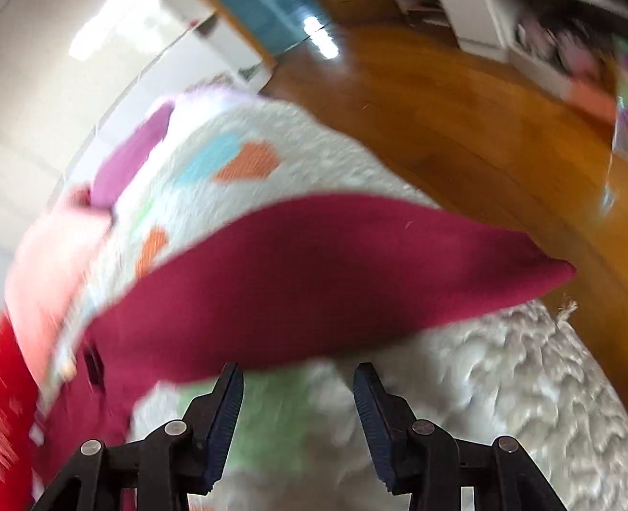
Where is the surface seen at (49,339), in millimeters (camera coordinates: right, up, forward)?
(-547, -154, 414)

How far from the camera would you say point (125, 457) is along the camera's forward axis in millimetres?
55

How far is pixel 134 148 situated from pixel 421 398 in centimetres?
74.6

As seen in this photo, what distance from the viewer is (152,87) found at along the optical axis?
144.7cm

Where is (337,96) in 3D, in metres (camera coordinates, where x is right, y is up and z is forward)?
(0.152, 0.947, 1.587)

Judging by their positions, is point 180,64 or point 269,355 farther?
point 180,64

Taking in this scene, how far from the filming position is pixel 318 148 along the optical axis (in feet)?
0.78

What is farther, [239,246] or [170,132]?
[170,132]

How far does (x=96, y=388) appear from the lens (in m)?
0.21

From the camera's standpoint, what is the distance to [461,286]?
118mm

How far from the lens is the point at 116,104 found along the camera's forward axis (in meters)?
1.38

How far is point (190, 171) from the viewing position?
311mm

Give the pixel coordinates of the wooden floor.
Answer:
(460, 113)

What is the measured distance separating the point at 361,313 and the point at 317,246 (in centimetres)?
4.5

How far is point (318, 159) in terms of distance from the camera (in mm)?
226

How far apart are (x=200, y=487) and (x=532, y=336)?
0.429ft

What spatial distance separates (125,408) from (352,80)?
6.330ft

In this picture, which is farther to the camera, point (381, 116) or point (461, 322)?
point (381, 116)
